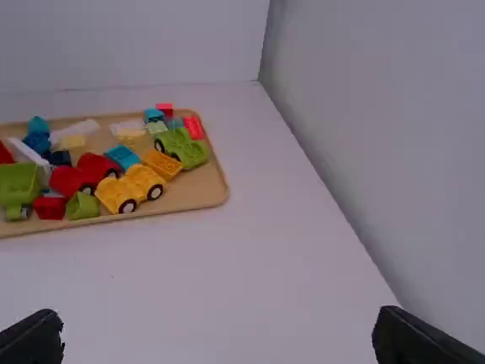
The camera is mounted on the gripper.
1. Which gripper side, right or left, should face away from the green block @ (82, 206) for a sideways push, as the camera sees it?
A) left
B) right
B
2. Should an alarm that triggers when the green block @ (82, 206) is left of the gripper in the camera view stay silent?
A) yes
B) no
B
